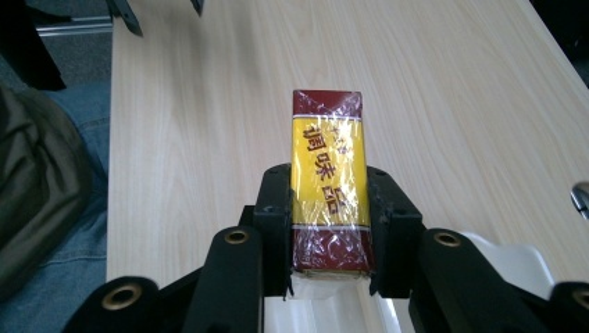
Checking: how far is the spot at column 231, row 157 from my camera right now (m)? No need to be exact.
The camera is separated from the spot at column 231, row 157 by 0.33 meters.
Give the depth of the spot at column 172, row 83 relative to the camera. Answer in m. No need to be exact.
The camera is separated from the spot at column 172, row 83 by 0.36 meters.
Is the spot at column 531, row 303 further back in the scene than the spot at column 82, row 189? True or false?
false
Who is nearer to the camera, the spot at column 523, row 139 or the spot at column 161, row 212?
In the depth comparison of the spot at column 523, row 139 and the spot at column 161, row 212, the closer one is the spot at column 161, row 212.
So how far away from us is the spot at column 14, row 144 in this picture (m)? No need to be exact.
The z-distance from the camera to the spot at column 14, row 144 is 0.36 meters.
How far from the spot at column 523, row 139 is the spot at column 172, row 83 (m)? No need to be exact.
Measured in 3D, the distance from the spot at column 172, row 83 to the spot at column 523, row 139 is 0.43 meters.
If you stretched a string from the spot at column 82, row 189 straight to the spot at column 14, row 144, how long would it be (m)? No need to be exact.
The spot at column 82, row 189 and the spot at column 14, row 144 are 0.09 meters apart.
